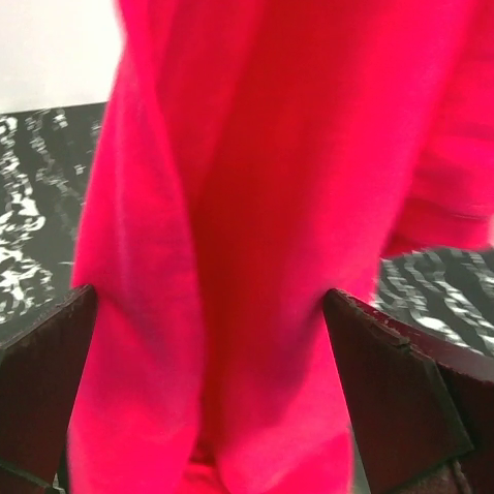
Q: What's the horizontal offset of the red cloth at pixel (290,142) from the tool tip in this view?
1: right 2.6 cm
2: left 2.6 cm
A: 1: right 2.6 cm
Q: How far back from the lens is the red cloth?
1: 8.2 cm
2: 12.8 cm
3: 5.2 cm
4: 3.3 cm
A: 2: 12.8 cm
